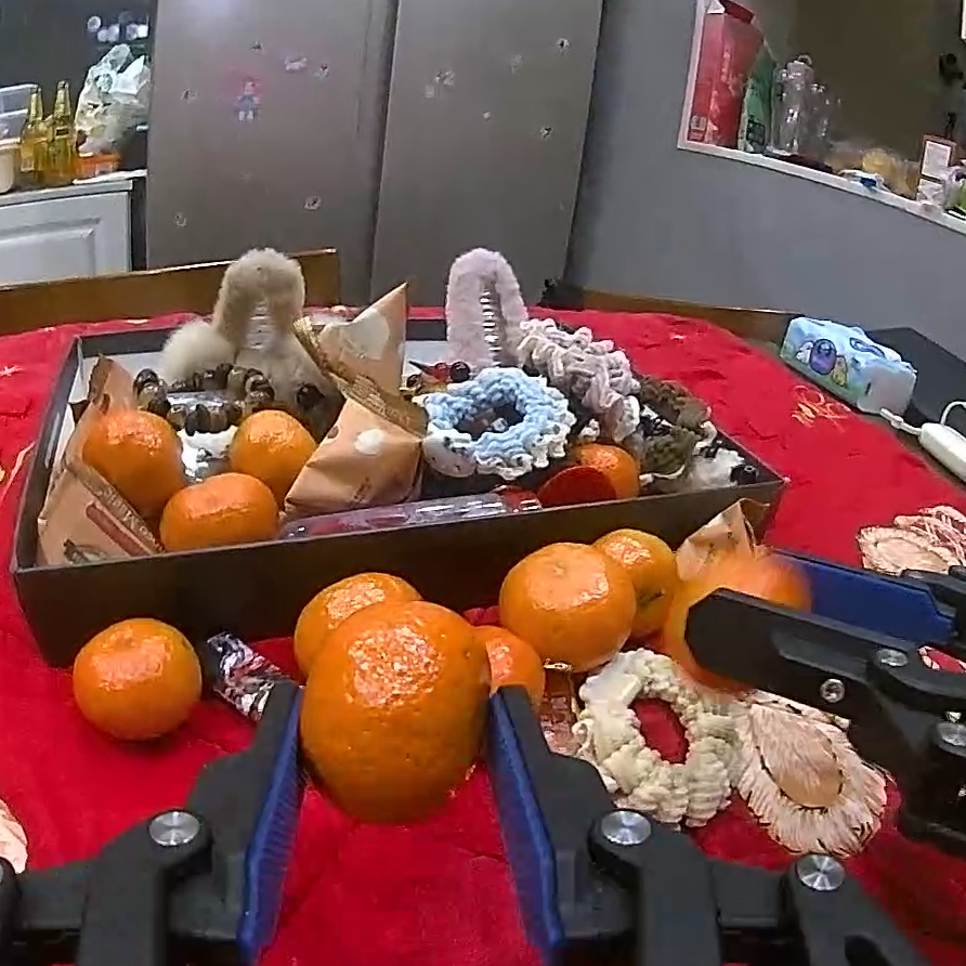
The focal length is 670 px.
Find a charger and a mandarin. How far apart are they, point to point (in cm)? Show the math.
Charger: pixel (956, 453), depth ≈ 44.8 cm
Mandarin: pixel (394, 704), depth ≈ 10.1 cm
Offset in the image plane ≈ 52.6 cm
Depth offset = 44.8 − 10.1 = 34.7 cm
Straight-line distance = √(offset in the image plane² + depth offset²) = √(52.6² + 34.7²) = 63.0 cm
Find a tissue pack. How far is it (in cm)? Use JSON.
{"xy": [843, 361], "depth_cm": 55.0}
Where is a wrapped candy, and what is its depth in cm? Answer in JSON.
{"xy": [243, 675], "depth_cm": 18.8}
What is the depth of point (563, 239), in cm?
132.7
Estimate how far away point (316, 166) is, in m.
1.085
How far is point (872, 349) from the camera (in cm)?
53.5
